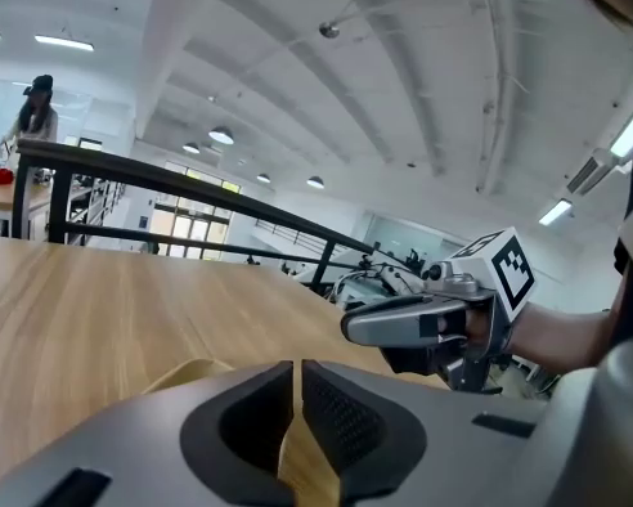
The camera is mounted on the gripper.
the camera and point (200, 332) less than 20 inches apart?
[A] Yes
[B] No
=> [A]
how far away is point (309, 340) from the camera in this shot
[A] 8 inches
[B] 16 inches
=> [B]
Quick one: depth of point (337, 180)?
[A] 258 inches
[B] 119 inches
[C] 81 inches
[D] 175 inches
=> [A]
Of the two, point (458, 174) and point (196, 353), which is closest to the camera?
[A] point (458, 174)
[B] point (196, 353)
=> [B]
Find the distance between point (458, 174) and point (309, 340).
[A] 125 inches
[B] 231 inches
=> [B]
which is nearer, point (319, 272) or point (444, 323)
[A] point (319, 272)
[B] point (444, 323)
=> [B]
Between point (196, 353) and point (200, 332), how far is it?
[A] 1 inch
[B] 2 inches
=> [B]
